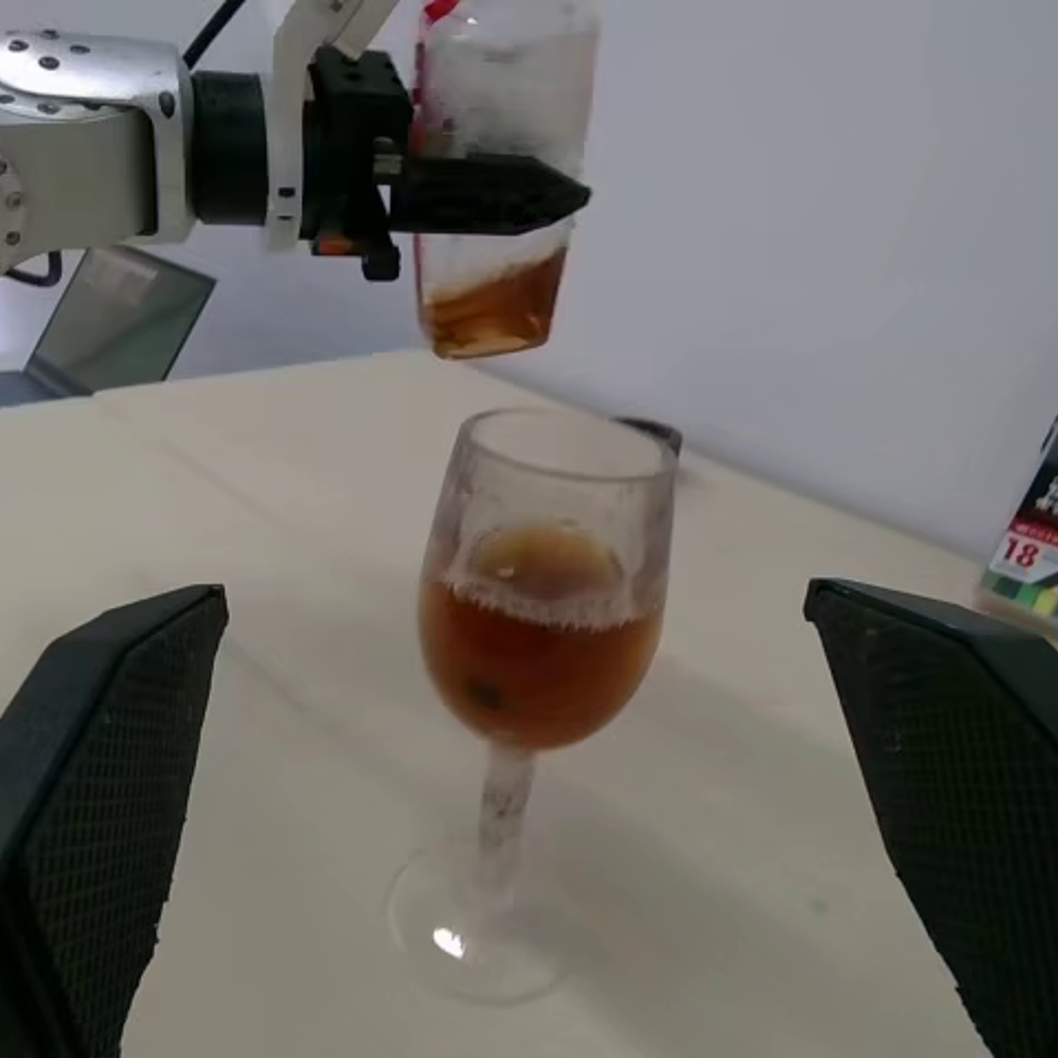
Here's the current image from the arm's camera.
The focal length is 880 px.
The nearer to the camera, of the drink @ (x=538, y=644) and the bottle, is the drink.
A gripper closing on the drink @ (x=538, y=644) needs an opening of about 0.059 meters.
